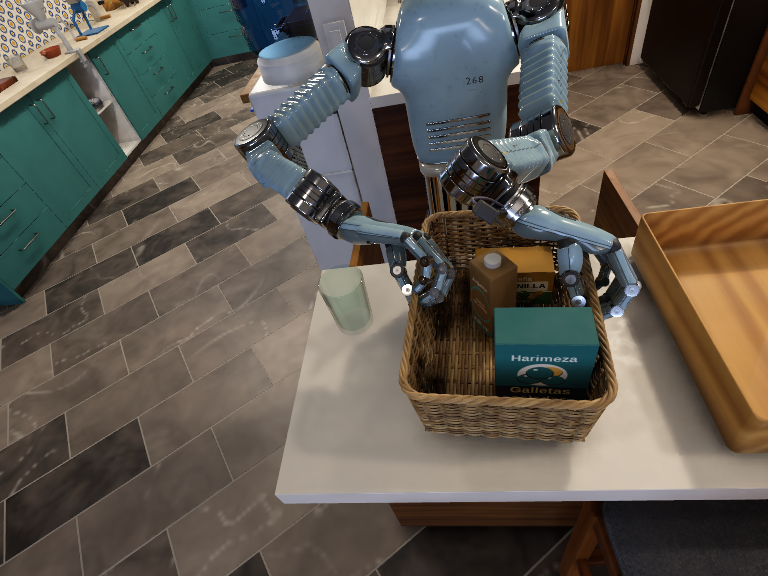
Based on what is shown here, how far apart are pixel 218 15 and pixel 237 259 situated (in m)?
3.849

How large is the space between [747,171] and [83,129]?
14.253ft

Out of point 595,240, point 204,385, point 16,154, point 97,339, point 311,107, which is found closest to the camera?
point 595,240

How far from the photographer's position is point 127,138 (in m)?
3.924

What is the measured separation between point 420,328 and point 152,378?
1.917 meters

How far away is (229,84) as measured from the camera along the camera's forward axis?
15.906ft

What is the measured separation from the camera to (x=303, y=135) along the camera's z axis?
933 mm

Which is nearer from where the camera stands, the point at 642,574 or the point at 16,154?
the point at 642,574

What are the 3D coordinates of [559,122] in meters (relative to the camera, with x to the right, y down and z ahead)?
(0.297, -0.280, 0.741)

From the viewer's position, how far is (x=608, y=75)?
10.829 ft

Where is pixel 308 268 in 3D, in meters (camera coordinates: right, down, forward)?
(-0.421, -0.109, 2.444)

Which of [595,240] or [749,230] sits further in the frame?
[749,230]

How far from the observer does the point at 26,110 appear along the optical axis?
288.0 centimetres

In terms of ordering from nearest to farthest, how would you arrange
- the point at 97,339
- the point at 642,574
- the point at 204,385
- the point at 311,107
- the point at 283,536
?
1. the point at 642,574
2. the point at 311,107
3. the point at 283,536
4. the point at 204,385
5. the point at 97,339

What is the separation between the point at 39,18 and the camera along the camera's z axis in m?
3.092

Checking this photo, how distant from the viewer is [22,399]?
2180 mm

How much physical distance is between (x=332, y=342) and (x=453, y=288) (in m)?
0.240

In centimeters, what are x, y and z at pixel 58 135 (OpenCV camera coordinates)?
(-230.1, -107.8, 309.5)

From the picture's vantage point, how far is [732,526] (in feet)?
2.400

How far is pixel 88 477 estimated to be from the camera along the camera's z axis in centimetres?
180.5

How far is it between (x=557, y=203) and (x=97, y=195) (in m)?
3.393

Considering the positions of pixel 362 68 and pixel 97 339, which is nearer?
pixel 362 68

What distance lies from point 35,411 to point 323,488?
2203 millimetres
